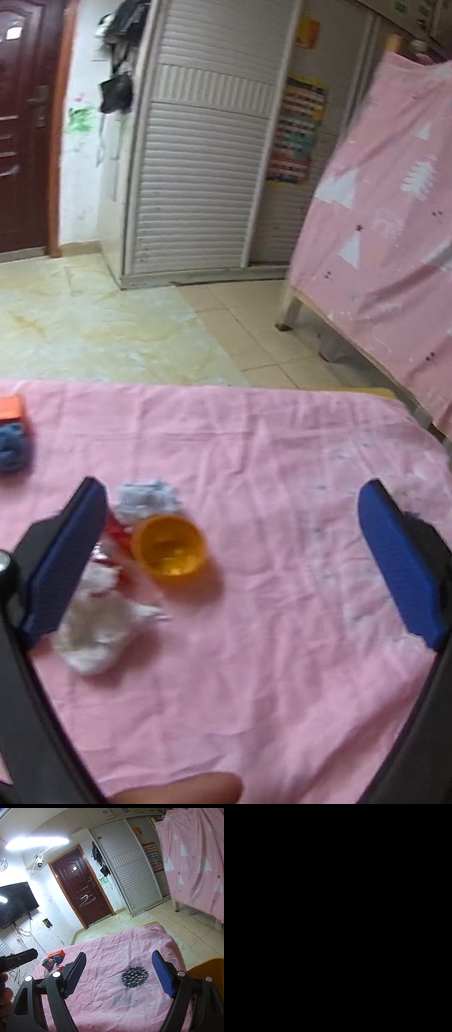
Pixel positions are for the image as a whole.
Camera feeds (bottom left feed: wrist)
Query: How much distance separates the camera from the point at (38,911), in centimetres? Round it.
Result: ~159 centimetres
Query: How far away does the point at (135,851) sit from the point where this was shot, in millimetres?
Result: ~1665 millimetres
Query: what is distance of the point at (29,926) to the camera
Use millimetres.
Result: ~1229 millimetres
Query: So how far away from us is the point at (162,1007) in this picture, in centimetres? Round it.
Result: ~10 centimetres
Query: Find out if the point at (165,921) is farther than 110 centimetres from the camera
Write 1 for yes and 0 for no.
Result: 1
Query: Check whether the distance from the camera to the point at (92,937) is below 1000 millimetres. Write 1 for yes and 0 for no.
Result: 0
